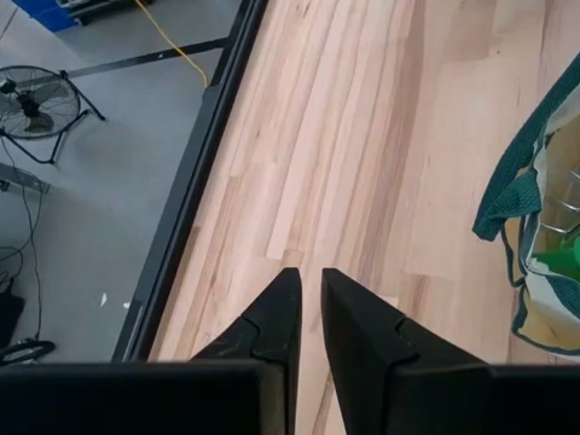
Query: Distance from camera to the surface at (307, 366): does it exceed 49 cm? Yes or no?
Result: no
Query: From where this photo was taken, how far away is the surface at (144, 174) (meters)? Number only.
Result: 1.943
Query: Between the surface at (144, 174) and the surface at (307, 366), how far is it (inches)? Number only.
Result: 69.5
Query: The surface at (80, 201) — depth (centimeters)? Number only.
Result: 210.5
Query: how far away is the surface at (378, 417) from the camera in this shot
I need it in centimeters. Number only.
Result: 6.4
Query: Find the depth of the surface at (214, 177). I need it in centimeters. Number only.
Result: 54.8
